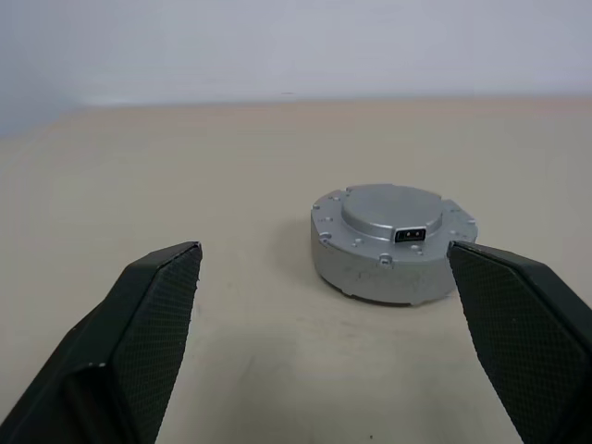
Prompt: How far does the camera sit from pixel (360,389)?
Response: 14.4 cm

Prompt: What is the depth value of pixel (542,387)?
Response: 6.4 cm

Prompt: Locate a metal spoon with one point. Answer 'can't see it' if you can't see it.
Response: can't see it

